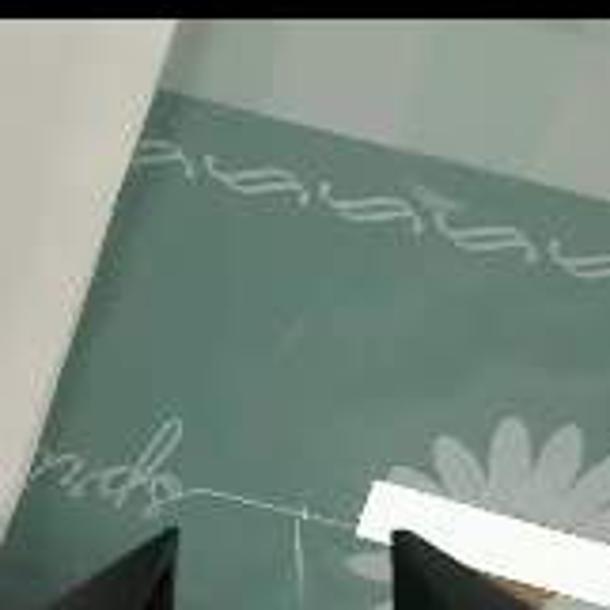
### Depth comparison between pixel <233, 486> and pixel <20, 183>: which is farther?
pixel <233, 486>

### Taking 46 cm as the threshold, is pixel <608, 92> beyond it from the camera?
no

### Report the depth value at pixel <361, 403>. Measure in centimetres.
30.6

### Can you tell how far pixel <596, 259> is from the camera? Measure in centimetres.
27.8

